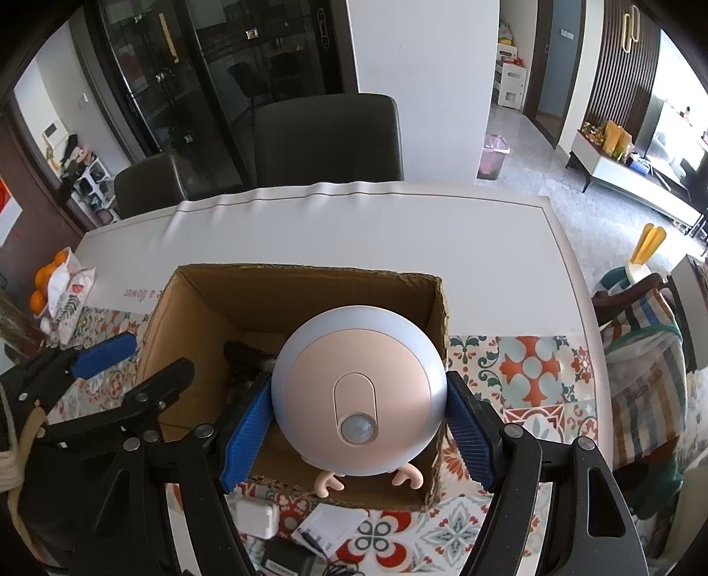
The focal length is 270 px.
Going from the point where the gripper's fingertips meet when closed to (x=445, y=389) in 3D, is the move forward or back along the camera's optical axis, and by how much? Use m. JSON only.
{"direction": "back", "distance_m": 0.030}

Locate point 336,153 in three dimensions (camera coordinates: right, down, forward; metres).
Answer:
(-0.050, -0.358, 0.575)

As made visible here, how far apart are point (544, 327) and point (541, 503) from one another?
23.0 centimetres

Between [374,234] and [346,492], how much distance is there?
35.2 cm

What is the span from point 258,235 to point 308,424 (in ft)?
1.350

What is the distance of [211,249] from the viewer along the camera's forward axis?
0.436 m

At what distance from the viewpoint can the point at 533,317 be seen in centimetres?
31.3

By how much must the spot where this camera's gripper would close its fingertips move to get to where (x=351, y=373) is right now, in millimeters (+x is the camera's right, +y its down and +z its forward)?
(-3, -14, -40)

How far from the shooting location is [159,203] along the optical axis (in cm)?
57.4

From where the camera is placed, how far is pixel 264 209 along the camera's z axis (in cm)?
46.9

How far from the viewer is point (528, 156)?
1.712 metres

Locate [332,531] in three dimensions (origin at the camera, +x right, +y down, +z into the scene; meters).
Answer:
(-0.026, 0.231, 0.208)

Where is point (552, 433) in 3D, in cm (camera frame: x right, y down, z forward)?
(23.2, 15.4, 23.8)

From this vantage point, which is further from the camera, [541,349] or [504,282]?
[504,282]

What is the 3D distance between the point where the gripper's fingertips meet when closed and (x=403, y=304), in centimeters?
9.4

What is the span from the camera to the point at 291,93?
102.1cm

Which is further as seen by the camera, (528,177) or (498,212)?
(528,177)

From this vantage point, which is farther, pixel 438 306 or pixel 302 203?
pixel 302 203

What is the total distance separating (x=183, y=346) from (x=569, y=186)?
242.2cm

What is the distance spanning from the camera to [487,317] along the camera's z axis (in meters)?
0.322

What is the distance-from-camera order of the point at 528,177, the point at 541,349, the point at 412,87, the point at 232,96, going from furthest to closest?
the point at 528,177
the point at 232,96
the point at 412,87
the point at 541,349

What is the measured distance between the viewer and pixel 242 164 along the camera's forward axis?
1413mm

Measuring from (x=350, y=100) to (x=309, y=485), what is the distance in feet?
2.208

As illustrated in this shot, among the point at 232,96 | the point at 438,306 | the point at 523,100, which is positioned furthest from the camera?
the point at 523,100

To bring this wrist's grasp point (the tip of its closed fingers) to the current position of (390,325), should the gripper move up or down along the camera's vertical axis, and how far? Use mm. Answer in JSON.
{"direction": "up", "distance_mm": 29}

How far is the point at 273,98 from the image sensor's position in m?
1.043

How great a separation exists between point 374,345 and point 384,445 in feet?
0.121
